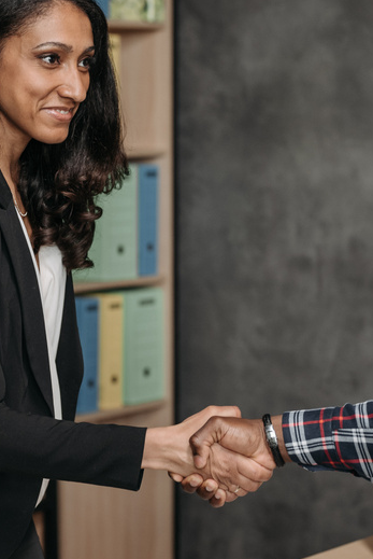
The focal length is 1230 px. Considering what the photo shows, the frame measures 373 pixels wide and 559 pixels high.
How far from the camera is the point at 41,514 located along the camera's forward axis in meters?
3.75

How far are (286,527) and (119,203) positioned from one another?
1140 mm

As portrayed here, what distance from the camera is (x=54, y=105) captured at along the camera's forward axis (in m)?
2.05

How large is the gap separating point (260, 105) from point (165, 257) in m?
0.58

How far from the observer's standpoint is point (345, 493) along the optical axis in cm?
371

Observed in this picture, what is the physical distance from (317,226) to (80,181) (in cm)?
157

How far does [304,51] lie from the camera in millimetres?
3704

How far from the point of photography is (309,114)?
3.71m

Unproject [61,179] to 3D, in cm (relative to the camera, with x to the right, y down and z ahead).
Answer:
(-23, -18, 224)

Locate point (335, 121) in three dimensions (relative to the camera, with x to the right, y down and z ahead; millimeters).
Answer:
(446, -472, 3638)

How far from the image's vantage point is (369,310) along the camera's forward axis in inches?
142

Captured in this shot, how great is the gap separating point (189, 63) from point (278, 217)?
2.03 ft

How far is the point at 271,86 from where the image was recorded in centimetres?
380

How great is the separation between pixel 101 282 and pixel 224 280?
421 millimetres

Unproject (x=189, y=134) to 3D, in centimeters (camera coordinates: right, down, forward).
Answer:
(1, -48, 404)

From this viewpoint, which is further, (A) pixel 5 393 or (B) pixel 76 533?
(B) pixel 76 533

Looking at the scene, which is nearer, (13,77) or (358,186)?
(13,77)

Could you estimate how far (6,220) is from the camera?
75.4 inches

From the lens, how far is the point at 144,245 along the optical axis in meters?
3.92

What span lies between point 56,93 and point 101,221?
5.58 feet

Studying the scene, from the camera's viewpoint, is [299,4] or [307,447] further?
[299,4]
